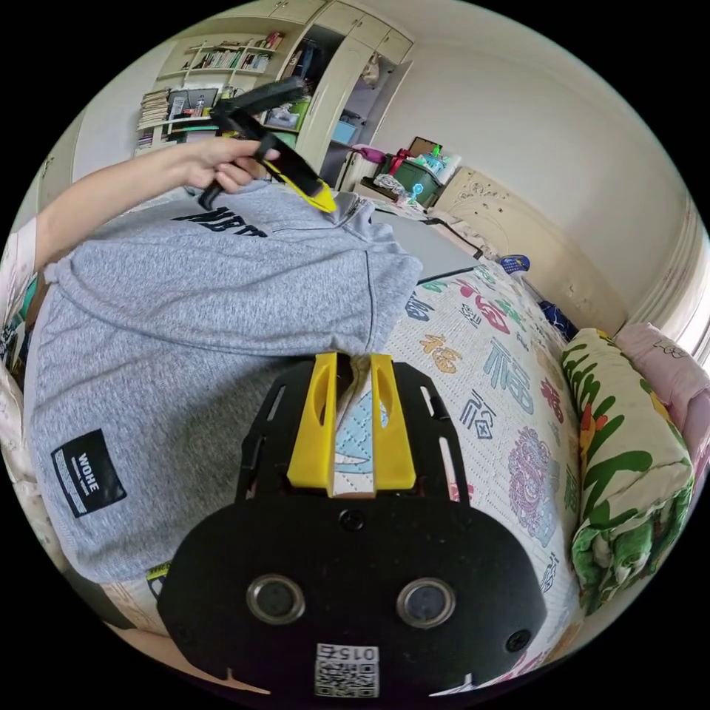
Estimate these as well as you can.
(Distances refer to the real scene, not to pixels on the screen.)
Q1. how far point x=241, y=194 from point x=492, y=258
A1. Around 188.8cm

Q2. How do point x=492, y=258 and point x=367, y=332 compare, which is closer to the camera?
A2. Point x=367, y=332

Q3. Judging by depth only, is point x=358, y=211 nearer to the viewer than point x=391, y=472? Return a boolean.
A3. False

Q4. Is point x=180, y=271 at a shallower depth than point x=241, y=194? Return a boolean.
A4. True

Q5. Looking at this photo, what's the depth of point x=235, y=350?
A5. Around 19.9cm

